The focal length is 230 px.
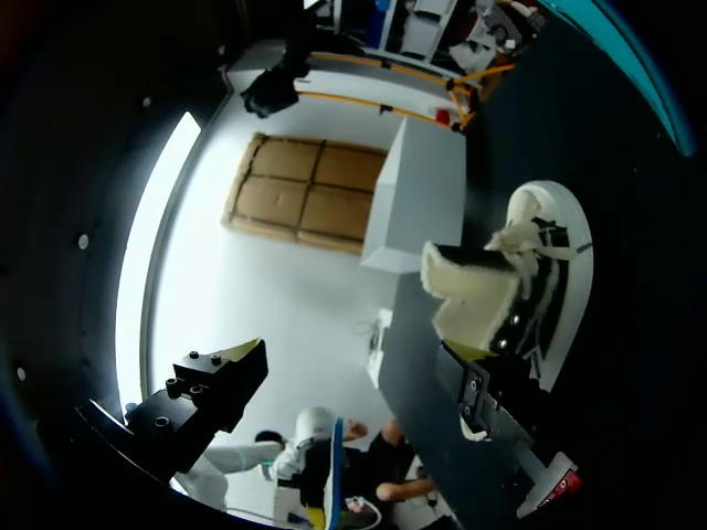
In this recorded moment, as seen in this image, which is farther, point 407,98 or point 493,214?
point 407,98

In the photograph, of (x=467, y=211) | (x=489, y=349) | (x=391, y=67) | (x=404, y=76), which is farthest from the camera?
(x=404, y=76)

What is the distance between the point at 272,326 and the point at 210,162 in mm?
1436

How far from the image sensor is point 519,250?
139mm

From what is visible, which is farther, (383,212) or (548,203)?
(383,212)

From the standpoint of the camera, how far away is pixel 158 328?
1374mm

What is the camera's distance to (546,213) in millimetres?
132

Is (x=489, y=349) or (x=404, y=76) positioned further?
(x=404, y=76)

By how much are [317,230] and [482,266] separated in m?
1.42

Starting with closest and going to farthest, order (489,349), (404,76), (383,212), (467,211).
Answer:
(489,349), (467,211), (383,212), (404,76)

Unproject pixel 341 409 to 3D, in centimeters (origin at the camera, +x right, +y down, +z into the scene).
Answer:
(-8.2, 108.3, 148.3)

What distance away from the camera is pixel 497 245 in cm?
15.6

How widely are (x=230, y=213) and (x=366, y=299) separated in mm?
1141

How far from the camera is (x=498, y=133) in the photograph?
290 mm

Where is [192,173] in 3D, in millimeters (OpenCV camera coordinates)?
(-1376, -759, 1564)

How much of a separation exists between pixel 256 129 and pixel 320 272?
52.73 inches

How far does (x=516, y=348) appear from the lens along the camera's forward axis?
0.418 feet

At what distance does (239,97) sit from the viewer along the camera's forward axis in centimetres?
170.0

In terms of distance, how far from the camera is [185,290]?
1455mm

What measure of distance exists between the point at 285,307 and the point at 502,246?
151.7 cm

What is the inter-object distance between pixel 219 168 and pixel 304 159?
2.415 ft

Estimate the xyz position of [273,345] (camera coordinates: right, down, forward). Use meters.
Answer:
(-0.552, 0.574, 1.490)

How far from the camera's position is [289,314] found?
1520 millimetres
